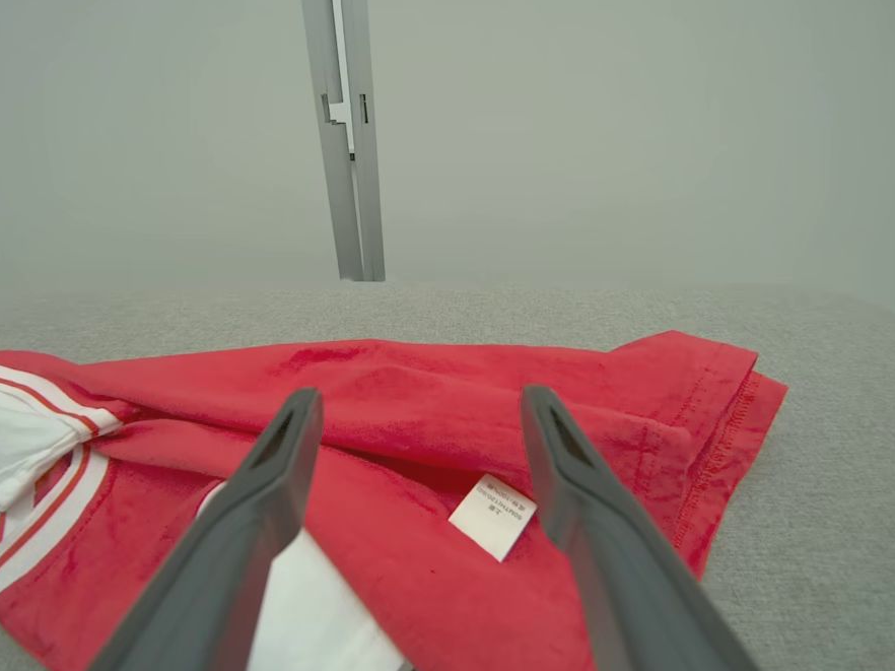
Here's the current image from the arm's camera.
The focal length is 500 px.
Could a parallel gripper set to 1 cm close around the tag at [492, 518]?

no

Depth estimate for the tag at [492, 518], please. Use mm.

201 mm.

